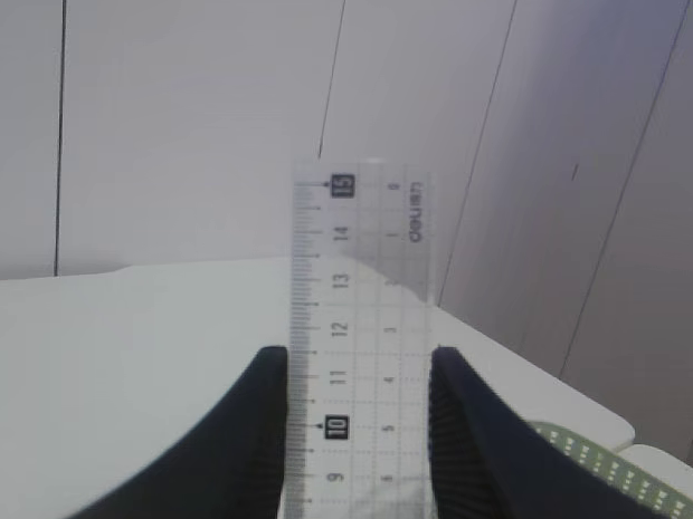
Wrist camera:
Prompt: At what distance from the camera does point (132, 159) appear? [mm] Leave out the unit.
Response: 775

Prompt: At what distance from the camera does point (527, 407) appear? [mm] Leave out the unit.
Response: 632

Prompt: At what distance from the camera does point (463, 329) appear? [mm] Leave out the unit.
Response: 809

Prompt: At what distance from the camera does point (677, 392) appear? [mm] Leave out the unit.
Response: 1449

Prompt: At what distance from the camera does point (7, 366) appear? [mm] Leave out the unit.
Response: 538

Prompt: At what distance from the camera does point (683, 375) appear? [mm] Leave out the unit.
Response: 1432

